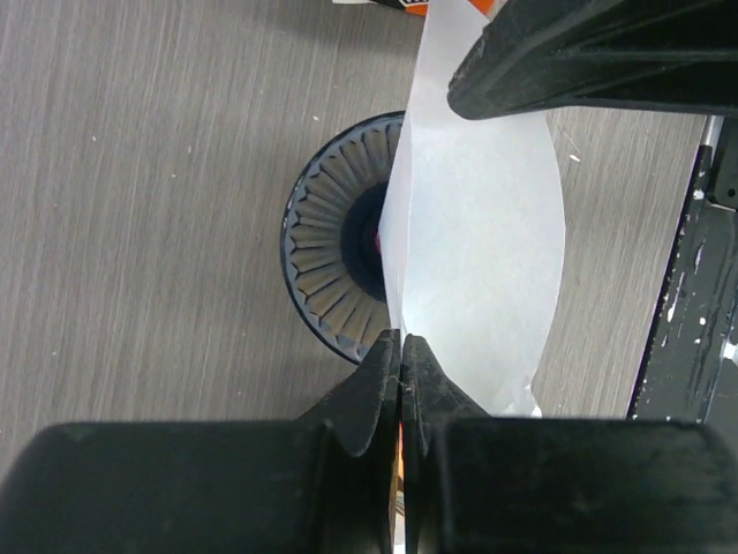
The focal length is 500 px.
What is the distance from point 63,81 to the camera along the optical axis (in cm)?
35.5

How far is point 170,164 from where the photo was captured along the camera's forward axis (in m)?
0.362

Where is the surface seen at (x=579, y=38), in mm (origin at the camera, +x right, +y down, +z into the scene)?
(40, -45, 91)

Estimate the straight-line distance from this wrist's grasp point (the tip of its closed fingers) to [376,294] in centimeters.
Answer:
8.2

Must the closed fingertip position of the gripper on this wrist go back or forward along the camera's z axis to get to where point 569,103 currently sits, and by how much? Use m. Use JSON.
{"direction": "back", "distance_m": 0.035}

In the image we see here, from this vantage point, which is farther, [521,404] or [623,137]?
[623,137]

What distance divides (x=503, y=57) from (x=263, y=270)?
0.296 m

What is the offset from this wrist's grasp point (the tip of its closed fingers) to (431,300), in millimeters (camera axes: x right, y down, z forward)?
(10, -12, 2)

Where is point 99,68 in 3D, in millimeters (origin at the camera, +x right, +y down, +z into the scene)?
(-184, -143, 355)

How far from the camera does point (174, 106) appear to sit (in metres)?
0.359

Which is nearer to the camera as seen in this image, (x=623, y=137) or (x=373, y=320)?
(x=373, y=320)

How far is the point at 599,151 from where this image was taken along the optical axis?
368mm

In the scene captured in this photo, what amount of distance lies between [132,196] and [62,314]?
9.8 centimetres

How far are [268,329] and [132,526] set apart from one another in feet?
1.150

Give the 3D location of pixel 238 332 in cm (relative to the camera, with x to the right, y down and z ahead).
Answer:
(-9.5, 4.1, 37.5)

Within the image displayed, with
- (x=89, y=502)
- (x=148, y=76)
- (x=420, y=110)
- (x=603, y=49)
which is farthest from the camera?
(x=148, y=76)

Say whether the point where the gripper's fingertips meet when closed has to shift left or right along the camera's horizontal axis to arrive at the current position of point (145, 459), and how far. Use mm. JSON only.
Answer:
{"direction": "left", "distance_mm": 24}

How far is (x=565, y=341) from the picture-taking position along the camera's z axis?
382mm

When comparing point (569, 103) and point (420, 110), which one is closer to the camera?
point (569, 103)

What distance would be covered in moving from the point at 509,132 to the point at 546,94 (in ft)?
0.101

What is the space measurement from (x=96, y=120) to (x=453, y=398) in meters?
0.361

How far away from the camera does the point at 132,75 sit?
1.168 feet

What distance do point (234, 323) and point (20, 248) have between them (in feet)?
0.510

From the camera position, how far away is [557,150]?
0.367m

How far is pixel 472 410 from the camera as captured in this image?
8.6 centimetres

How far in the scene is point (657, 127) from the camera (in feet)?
1.203

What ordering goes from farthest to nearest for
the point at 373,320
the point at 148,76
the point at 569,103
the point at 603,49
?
1. the point at 148,76
2. the point at 373,320
3. the point at 569,103
4. the point at 603,49
